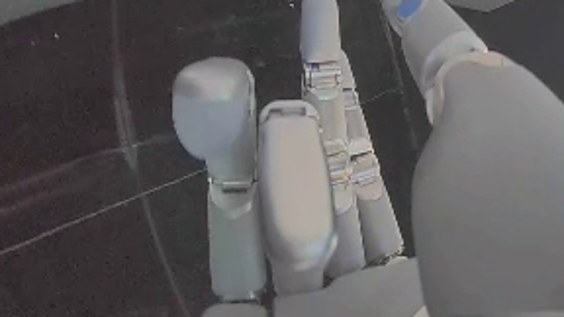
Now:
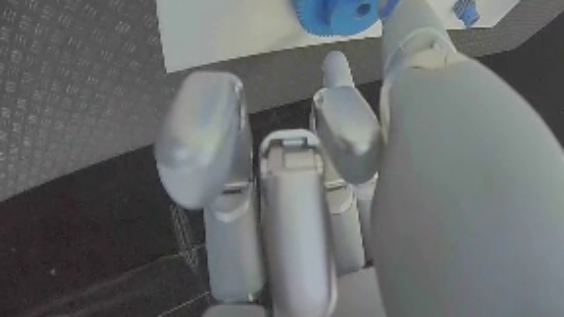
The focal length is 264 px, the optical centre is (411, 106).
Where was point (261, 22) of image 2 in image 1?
out of view
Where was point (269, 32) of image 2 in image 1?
out of view
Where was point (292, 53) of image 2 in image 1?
out of view
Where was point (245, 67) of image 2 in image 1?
out of view
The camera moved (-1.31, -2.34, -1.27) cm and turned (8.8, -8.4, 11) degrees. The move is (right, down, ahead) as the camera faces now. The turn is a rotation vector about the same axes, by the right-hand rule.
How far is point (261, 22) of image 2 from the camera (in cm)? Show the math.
In image 1: out of view, so can't triangulate
Estimated depth: about 12.5 cm
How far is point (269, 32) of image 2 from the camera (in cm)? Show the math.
In image 1: out of view, so can't triangulate
Estimated depth: about 13.6 cm
